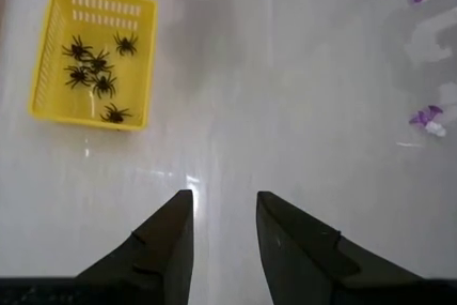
Determine the lateral and vertical displacement of the end effector required to align it with the yellow basket near [95, 54] in the tool frame. Answer in a sentence.

Jog 12.9 centimeters left and 1.8 centimeters up.

If the end effector travels 20 centimeters straight along where it's pointed, does it stop short of the yellow basket near [95, 54]?

Yes.

